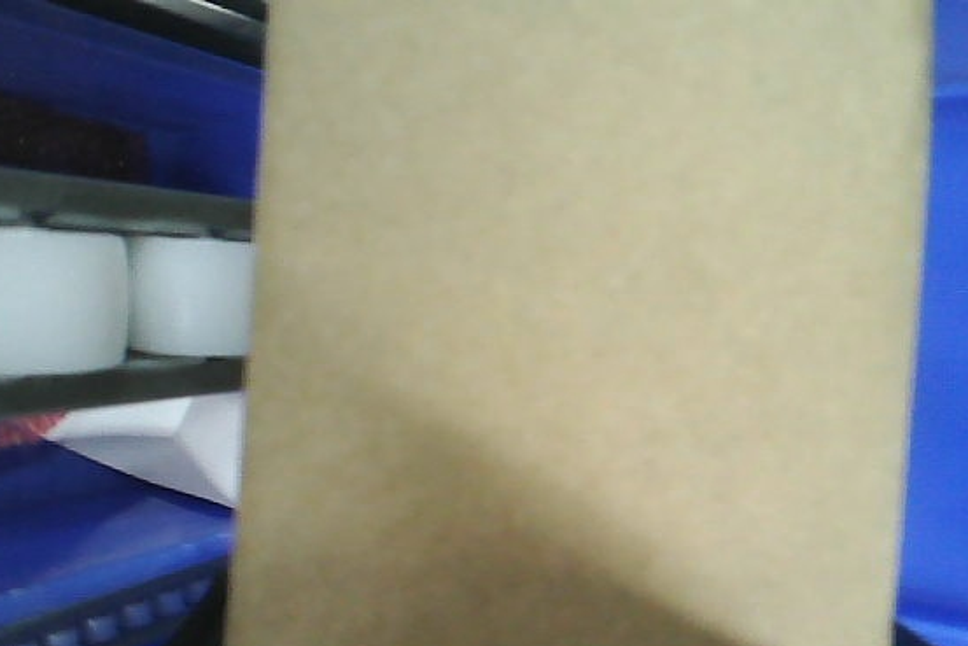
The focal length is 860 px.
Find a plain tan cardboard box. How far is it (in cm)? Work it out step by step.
Location: (564, 590)
Edge pixels: (252, 398), (902, 443)
Apparent size = sqrt((902 - 252)^2 + (443 - 398)^2) = 652 px
Actual size: about 5.5 cm
Depth = focal length * actual size / apparent size = 860 * 5.5 / 652 = 7.3 cm
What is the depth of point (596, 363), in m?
0.071
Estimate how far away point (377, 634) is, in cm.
7.3
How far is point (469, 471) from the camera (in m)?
0.072
